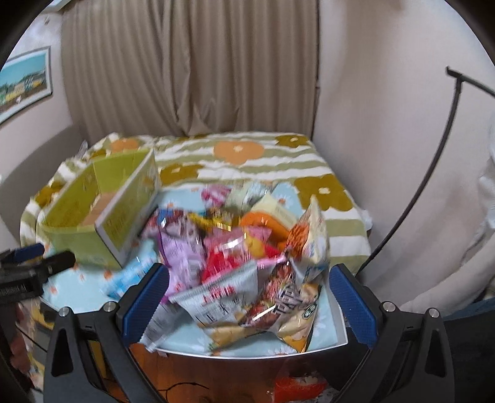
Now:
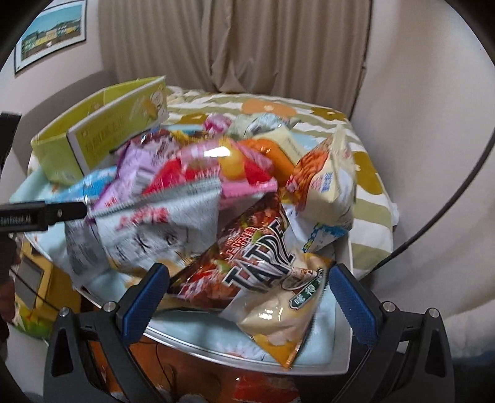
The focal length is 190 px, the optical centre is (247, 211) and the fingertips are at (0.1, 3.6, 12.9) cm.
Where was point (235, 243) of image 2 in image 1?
[271, 289]
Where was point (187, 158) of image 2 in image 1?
[226, 250]
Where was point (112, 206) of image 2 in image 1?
[184, 290]
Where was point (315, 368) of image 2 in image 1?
[326, 347]
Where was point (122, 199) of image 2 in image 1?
[185, 282]
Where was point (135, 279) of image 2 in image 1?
[219, 329]
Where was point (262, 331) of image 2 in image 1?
[289, 333]
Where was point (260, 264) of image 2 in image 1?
[289, 300]
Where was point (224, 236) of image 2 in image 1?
[263, 287]
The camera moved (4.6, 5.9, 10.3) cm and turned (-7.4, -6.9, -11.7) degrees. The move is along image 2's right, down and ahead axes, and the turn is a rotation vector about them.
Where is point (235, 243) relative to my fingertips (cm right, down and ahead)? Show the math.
In image 1: (271, 289)
Lens distortion: small
Corrected for the turn = (271, 289) rotated by (7.4, 6.9, 11.7) degrees = (279, 268)
Shift in x = 279 − 235 = 44 px
Pixels from centre = 279 − 247 = 32 px
Depth = (focal length × move right − pixels from centre × move ahead) / shift = (190 × 4.6 − 32 × 10.3) / 44 = (874 − 329.6) / 44 = 544.4 / 44 = 12.4 cm
Right of the camera = (x − centre x) × depth / focal length = (235 − 247) × 12.4 / 190 = -0.8 cm
Down from the camera = (y − centre y) × depth / focal length = (243 − 211) × 12.4 / 190 = 2.1 cm
From the fingertips = (right, down, depth) − fingertips = (-0.8, 2.1, 12.4) − (0.1, 3.6, 12.9) = (-0.9, -1.5, -0.5) cm
Would the fingertips close on that exact spot? maybe
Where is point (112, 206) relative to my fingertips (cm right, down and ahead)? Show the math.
In image 1: (184, 290)
Lens distortion: too large to triangulate
Estimated depth ≈ 12.0 cm
Right of the camera ≈ -10.6 cm
Down from the camera ≈ -0.4 cm
From the fingertips = (right, down, depth) − fingertips = (-10.6, -0.4, 12.0) − (0.1, 3.6, 12.9) = (-10.7, -4.0, -0.9) cm
Would the fingertips close on that exact spot? no
